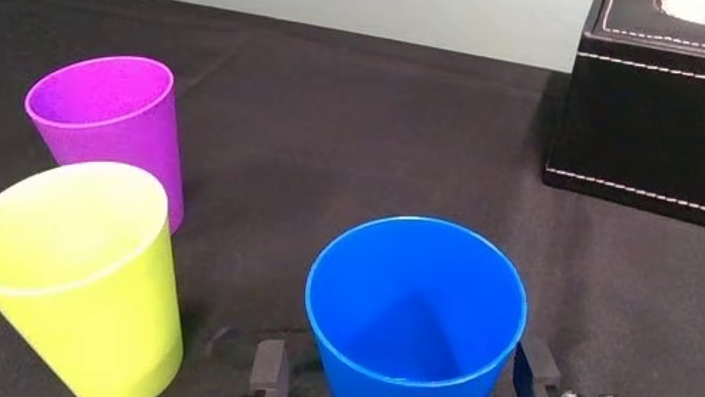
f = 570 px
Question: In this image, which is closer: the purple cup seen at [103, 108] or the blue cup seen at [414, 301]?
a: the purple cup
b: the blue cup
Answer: b: the blue cup

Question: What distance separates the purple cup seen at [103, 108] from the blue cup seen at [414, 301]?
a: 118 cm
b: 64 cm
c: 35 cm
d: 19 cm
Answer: d: 19 cm

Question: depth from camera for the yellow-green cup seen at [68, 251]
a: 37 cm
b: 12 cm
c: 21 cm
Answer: c: 21 cm

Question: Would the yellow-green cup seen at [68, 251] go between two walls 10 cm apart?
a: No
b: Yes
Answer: b: Yes

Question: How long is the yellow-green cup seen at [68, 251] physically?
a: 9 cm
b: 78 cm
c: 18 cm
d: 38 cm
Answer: a: 9 cm

